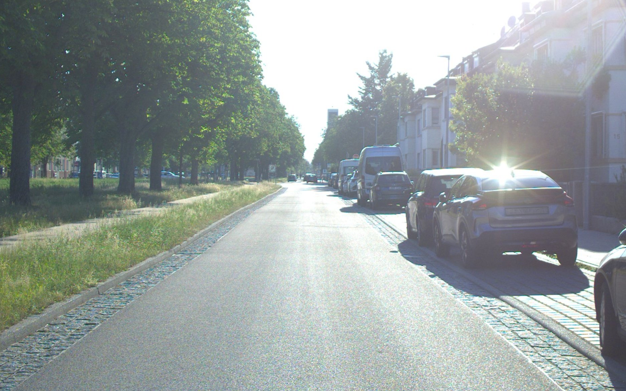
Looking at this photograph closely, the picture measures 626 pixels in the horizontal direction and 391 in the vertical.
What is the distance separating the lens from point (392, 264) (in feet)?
62.7

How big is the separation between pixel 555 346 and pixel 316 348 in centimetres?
217

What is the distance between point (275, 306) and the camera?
1274 cm

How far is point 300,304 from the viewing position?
12909mm

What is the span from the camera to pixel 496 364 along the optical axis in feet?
30.6

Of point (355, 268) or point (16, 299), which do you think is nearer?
point (16, 299)

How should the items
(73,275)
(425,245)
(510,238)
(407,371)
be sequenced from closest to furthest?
(407,371), (73,275), (510,238), (425,245)

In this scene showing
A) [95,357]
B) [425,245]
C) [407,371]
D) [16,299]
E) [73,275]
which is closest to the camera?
[407,371]

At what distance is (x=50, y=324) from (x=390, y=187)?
3350cm

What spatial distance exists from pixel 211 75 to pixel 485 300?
36870 mm

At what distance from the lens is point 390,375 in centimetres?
863

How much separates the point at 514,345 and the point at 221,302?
4.26 meters

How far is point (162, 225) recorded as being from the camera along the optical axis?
25749 mm

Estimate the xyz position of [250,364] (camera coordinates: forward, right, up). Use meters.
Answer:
(9.09, -0.50, -1.33)

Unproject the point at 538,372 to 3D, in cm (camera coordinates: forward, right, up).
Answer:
(892, 175, -137)

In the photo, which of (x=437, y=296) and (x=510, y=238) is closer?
(x=437, y=296)

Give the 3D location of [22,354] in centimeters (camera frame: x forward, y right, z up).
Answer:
(980, -248, -135)

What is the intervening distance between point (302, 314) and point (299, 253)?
9.34 metres

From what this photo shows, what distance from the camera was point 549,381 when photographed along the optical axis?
8537 mm

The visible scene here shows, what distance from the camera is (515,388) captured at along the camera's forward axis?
8.20m

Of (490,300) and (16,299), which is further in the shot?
(490,300)

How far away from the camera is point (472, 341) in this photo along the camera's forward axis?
10415 mm

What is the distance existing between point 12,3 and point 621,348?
59.7 feet
